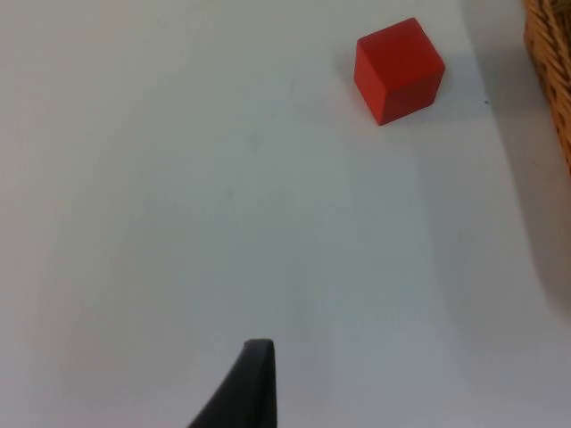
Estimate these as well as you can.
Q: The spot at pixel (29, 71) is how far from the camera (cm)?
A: 46.8
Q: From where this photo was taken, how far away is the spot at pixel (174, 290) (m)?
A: 0.390
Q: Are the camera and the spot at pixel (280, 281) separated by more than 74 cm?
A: No.
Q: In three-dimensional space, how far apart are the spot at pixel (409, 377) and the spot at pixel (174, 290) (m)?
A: 0.172
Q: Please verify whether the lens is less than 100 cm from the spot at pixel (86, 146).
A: Yes.
